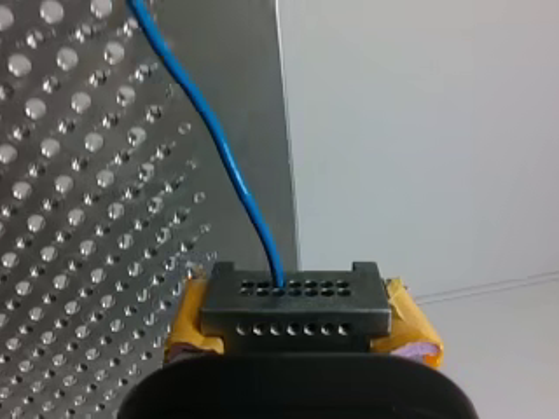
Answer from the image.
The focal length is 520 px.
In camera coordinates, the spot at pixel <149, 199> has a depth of 11 inches.
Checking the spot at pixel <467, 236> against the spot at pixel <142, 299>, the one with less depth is the spot at pixel <142, 299>.
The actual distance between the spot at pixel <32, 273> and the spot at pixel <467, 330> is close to 43 inches.
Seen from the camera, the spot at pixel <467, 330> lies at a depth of 47 inches.
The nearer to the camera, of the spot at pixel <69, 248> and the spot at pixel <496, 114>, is the spot at pixel <69, 248>.
